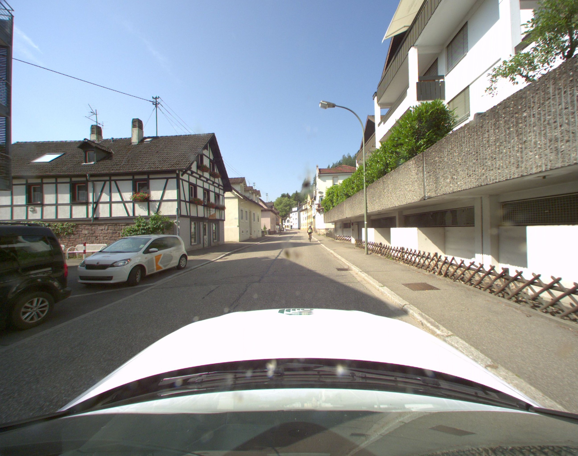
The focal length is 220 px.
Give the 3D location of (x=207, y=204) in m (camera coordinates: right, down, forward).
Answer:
(-6.79, -1.76, 17.12)

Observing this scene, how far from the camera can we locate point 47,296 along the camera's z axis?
409 centimetres

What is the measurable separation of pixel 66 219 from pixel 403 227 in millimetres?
19962

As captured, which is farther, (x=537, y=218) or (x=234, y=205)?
(x=234, y=205)

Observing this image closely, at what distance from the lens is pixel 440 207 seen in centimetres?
795

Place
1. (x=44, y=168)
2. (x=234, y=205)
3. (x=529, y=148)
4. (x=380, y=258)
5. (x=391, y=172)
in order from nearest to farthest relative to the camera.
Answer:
(x=529, y=148) → (x=391, y=172) → (x=380, y=258) → (x=44, y=168) → (x=234, y=205)

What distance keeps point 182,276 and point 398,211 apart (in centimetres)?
1012

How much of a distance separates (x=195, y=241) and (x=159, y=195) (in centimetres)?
416

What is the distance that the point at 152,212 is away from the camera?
13859 mm

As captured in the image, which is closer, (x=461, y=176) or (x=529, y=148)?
(x=529, y=148)

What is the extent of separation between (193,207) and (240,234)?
10.1 metres

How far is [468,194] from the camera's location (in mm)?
5443

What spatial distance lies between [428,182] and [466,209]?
2274mm

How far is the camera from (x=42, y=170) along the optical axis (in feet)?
47.7

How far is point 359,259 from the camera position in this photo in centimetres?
940

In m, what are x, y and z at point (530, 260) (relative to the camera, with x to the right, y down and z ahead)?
(4.33, 0.62, 3.95)

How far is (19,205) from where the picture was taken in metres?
14.3

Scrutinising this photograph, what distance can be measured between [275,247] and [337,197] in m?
7.88

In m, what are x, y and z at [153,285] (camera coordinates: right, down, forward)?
(-4.32, 1.79, 6.72)

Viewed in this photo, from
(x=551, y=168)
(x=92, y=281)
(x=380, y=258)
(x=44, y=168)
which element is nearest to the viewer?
(x=551, y=168)

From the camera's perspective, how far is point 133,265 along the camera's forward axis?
6422mm

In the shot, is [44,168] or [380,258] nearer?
[380,258]

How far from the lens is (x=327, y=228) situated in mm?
38739
